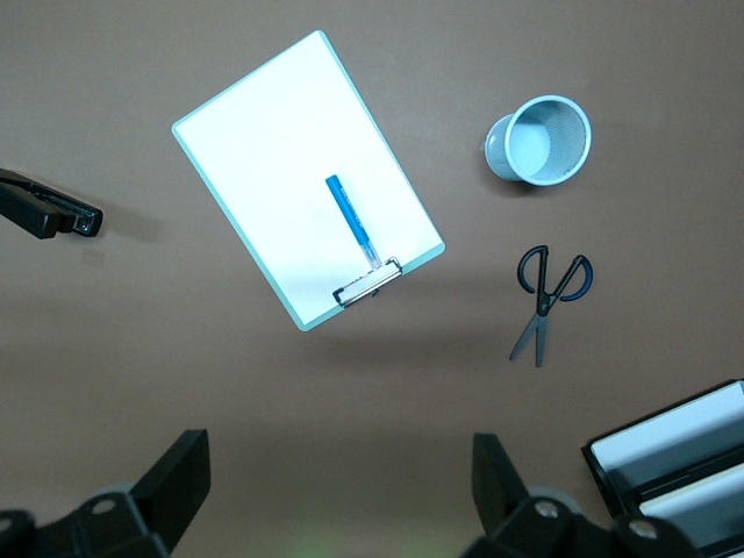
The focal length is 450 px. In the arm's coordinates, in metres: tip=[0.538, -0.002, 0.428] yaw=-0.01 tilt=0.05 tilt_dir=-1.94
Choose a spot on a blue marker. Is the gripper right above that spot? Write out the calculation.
Blue marker: at (331, 180)
Where the gripper would land: (368, 274)
Gap right in the picture ≈ -0.043 m
Gap up in the picture ≈ 0.119 m
Picture right, in the arm's axes = (cos(yaw), sin(yaw)) = (cos(-0.01), sin(-0.01)) = (1.000, -0.010)
Picture up, in the arm's axes = (-sin(yaw), cos(yaw)) = (0.010, 1.000)
Move = gap right × picture right + gap up × picture up = -0.043 × (1.000, -0.010) + 0.119 × (0.010, 1.000) = (-0.042, 0.119) m
Target = tip + move = (0.538, -0.002) + (-0.042, 0.119) = (0.496, 0.117) m
Length of the move = √((-0.042)² + 0.119²) = 0.126 m
Lined up (within 0.02 m)? 0.126 ≥ 0.02, so no
